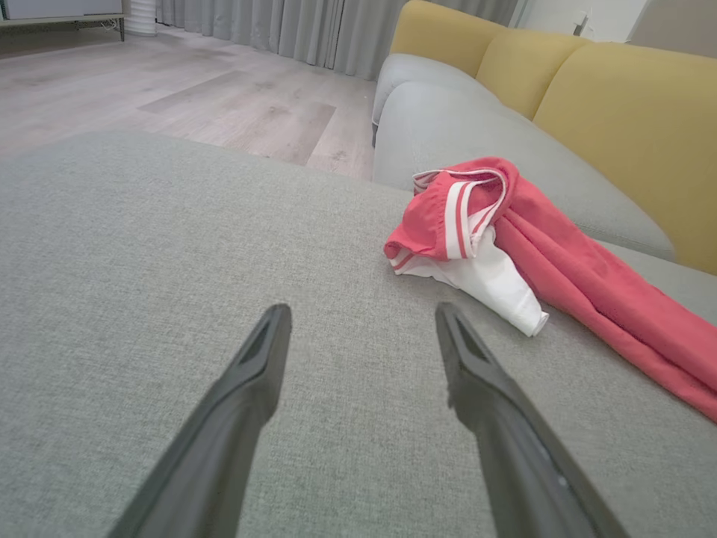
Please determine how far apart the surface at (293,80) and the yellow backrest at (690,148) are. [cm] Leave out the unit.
245.9
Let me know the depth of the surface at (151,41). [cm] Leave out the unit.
262.4
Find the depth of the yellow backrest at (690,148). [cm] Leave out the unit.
77.3
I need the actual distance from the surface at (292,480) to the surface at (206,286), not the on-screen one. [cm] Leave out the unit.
13.1
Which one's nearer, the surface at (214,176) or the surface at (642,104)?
surface at (214,176)
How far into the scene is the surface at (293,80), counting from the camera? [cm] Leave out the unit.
264.1
